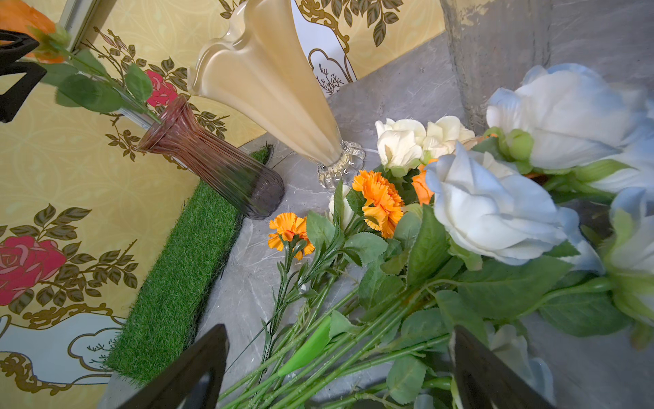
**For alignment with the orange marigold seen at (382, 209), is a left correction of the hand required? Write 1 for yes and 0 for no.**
0

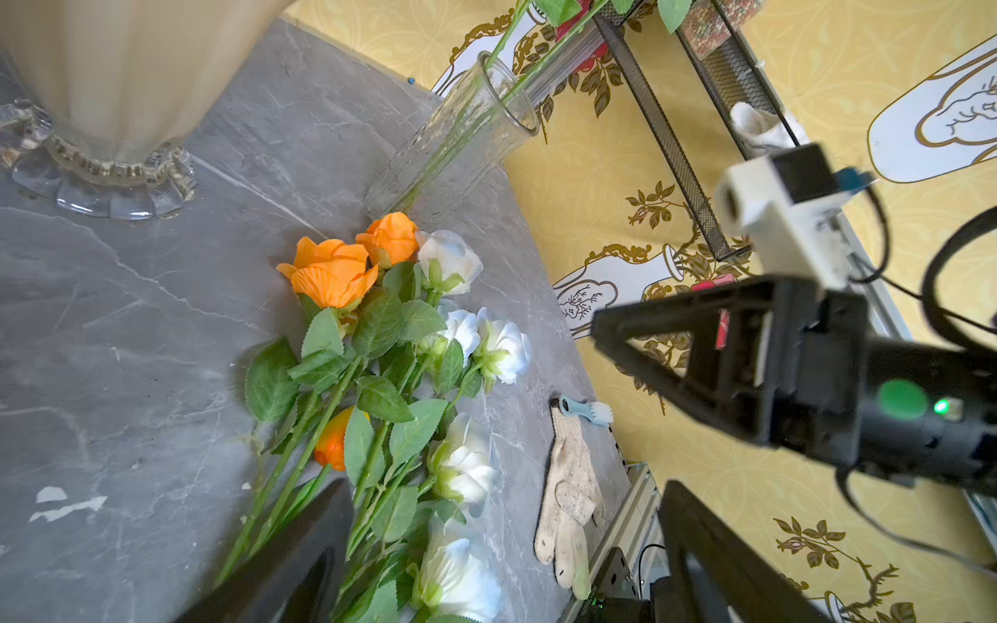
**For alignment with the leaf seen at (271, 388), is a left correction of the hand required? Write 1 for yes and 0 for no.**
1

